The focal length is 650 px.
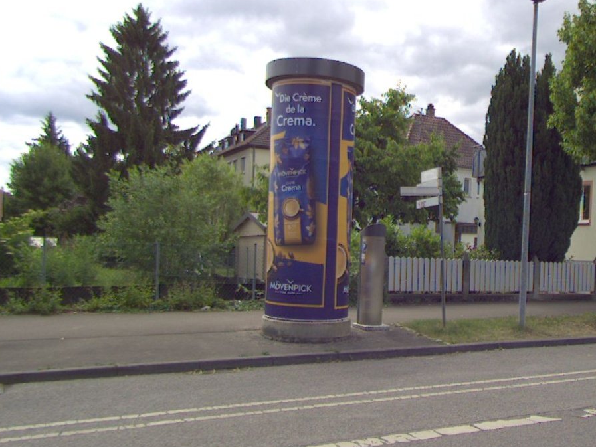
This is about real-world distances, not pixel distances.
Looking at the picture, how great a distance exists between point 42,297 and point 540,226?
11997 mm

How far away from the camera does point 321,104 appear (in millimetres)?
10286

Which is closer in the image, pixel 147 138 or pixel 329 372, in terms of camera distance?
pixel 329 372

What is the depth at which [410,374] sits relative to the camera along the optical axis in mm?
7693

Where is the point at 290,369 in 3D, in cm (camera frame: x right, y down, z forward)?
(-7, 172, 804)

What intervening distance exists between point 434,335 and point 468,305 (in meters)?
4.09

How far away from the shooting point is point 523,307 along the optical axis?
14.0m

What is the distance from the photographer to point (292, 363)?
8413 mm

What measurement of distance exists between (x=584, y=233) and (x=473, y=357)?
13232mm

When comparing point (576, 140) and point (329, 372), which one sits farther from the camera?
point (576, 140)

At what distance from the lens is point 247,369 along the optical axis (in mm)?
8155

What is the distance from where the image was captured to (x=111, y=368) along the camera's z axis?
8.26m

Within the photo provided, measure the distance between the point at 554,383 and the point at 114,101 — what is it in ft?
162

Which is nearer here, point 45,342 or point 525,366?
point 525,366

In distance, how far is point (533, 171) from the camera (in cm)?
1662

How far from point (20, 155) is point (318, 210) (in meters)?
81.8

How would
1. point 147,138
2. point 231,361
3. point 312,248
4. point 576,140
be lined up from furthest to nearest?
point 147,138
point 576,140
point 312,248
point 231,361

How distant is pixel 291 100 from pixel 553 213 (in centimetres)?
989

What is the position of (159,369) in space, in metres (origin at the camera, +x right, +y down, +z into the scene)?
(-1.61, 1.68, 8.06)

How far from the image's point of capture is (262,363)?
8.46 metres

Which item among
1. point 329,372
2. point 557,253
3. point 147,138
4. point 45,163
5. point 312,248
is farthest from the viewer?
point 45,163

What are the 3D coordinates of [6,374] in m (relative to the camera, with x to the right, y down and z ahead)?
(-3.25, 1.66, 7.93)

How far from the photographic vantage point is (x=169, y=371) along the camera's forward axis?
8.01 m
